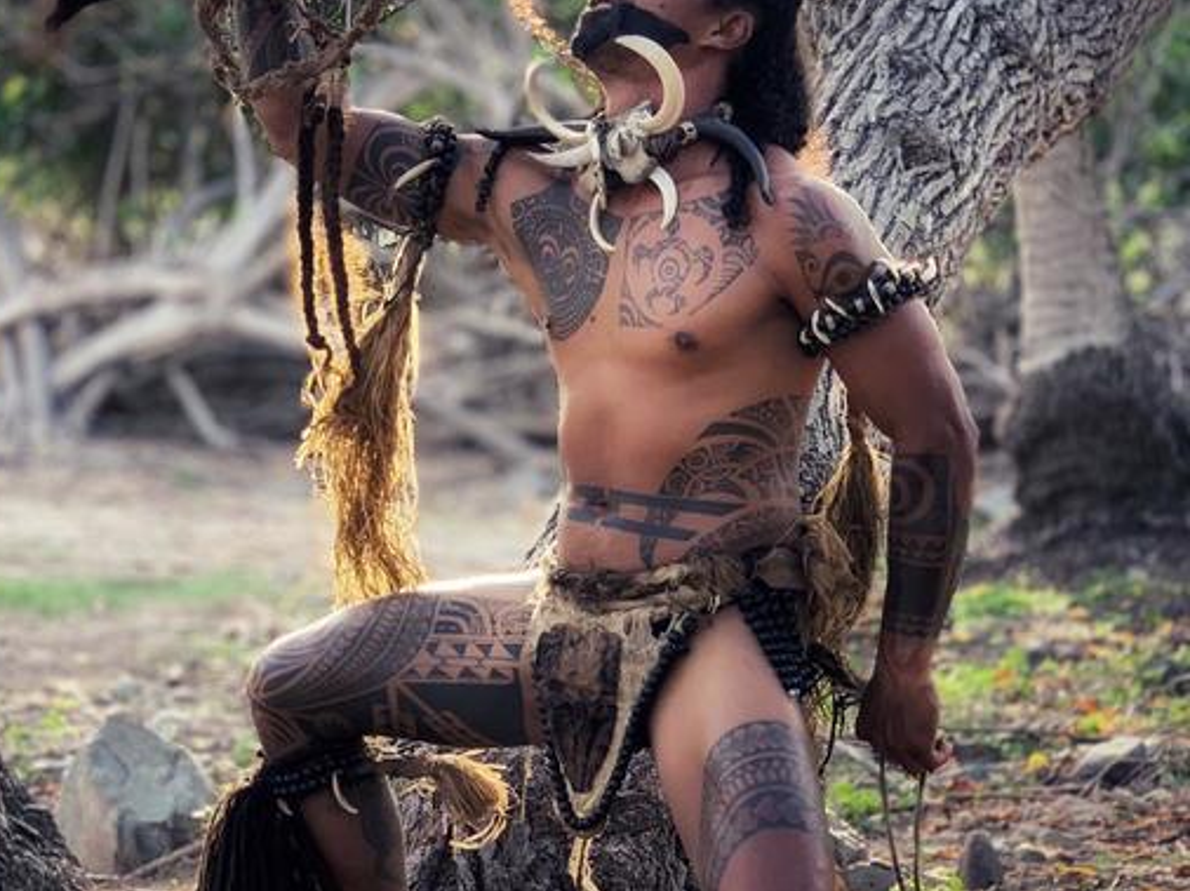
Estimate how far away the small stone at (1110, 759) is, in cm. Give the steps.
Edges: (1064, 776), (1155, 758)
Physical span ≈ 28.1 cm
Span in pixels = sqrt((1155 - 1064)^2 + (776 - 758)^2) = 93 px
Focal length ≈ 1960 px
Depth = focal length * physical span / span in pixels = 1960 * 28.1 / 93 = 592.2 cm
